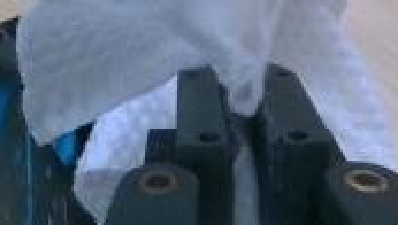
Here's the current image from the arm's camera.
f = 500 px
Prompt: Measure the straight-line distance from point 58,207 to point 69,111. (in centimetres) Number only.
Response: 2

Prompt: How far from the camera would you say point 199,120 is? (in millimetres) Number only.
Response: 77

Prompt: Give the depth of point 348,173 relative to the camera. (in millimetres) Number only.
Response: 68

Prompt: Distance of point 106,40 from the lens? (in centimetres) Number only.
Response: 10

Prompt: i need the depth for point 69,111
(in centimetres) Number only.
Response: 10

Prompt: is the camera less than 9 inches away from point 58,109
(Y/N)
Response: Y

